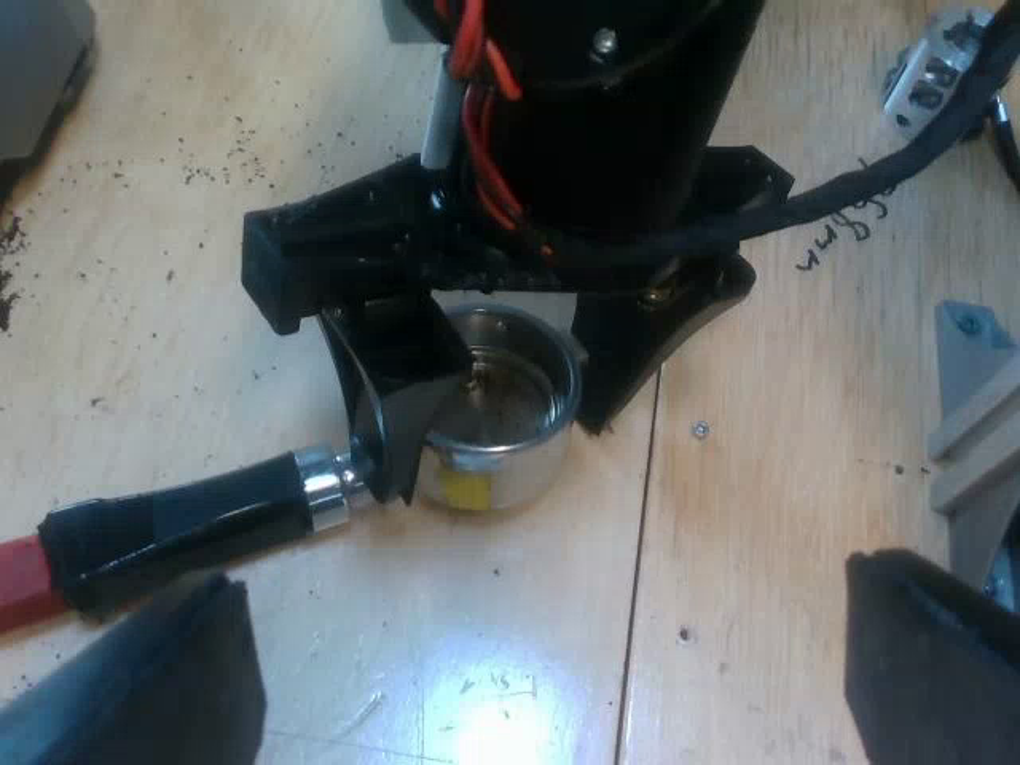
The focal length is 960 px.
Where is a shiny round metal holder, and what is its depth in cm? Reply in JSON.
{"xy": [534, 455], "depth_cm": 28.0}
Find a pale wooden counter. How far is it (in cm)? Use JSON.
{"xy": [767, 478], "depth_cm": 32.5}
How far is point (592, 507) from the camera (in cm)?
31.5
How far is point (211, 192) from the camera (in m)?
0.359
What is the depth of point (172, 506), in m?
0.278
